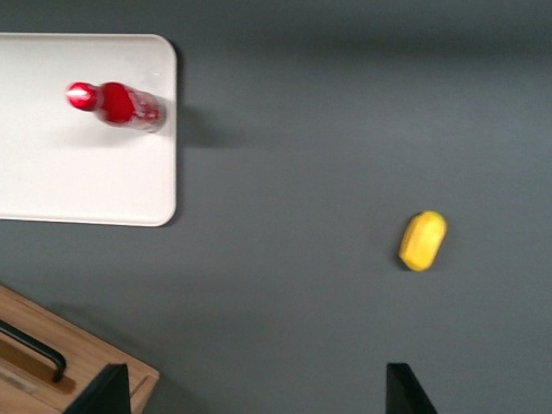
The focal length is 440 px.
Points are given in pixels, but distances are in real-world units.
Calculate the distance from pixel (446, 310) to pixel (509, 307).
8.9 cm
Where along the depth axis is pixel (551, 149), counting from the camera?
58.7 cm
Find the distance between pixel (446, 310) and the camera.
62.0 cm
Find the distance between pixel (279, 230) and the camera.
62.7 cm
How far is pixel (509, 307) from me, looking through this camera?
61.3 cm
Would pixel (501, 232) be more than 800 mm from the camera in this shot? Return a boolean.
false
